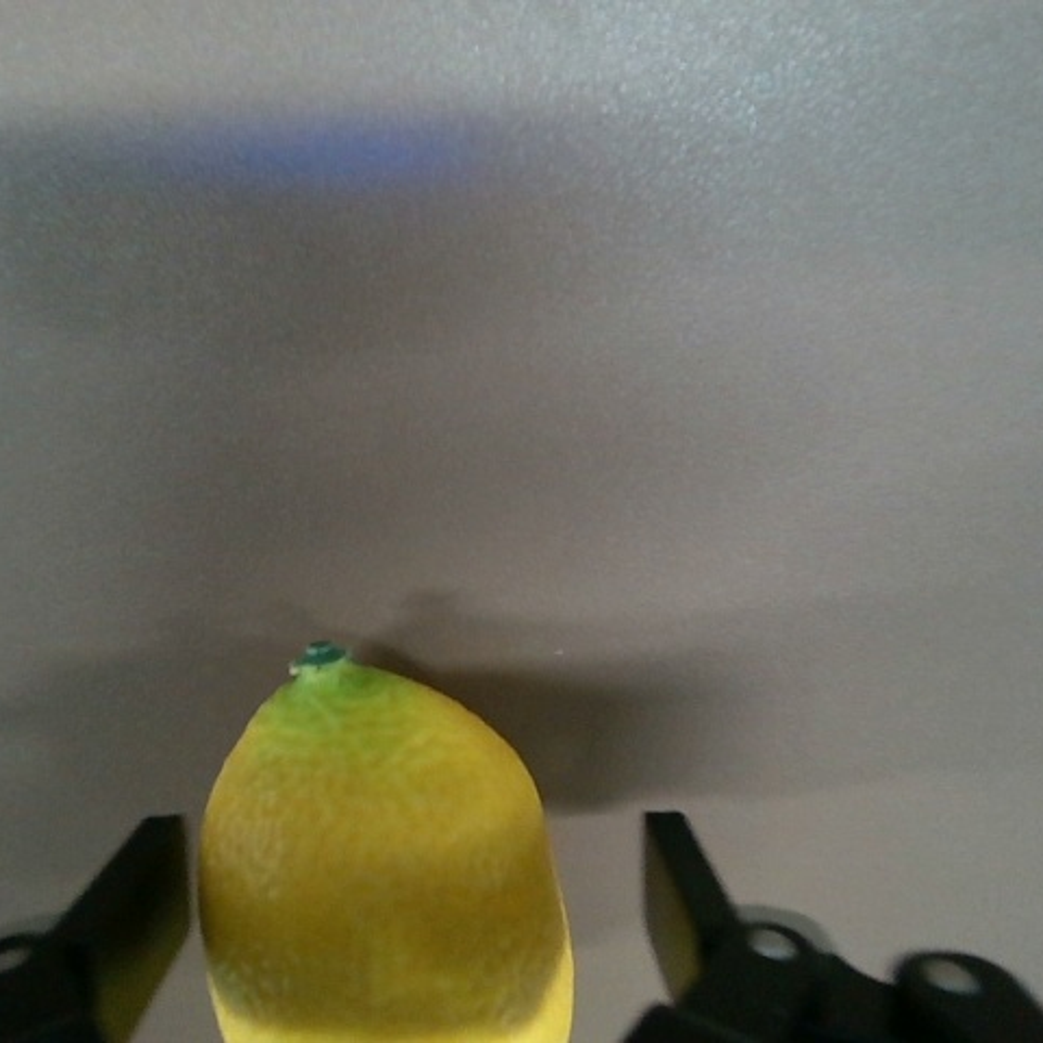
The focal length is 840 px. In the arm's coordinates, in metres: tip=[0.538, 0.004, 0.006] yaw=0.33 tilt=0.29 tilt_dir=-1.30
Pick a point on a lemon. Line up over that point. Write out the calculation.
Lemon: at (383, 902)
Spot straight below the gripper: (421, 786)
Offset right in the picture ≈ -0.002 m
Offset up in the picture ≈ 0.022 m (as if seen from straight overhead; perspective puts the point's pixel below the landing spot)
Picture right, in the arm's axes = (cos(yaw), sin(yaw)) = (cos(0.33), sin(0.33)) = (0.946, 0.324)
Picture up, in the arm's axes = (-sin(yaw), cos(yaw)) = (-0.324, 0.946)
Move = offset right * picture right + offset up * picture up = -0.002 * (0.946, 0.324) + 0.022 * (-0.324, 0.946) = (-0.009, 0.020) m
Target = tip + move = (0.538, 0.004) + (-0.009, 0.020) = (0.529, 0.024) m
Length of the move = sqrt((-0.009)^2 + 0.020^2) = 0.022 m
Lined up before the move (within 0.02 m)? 0.022 >= 0.02, so no
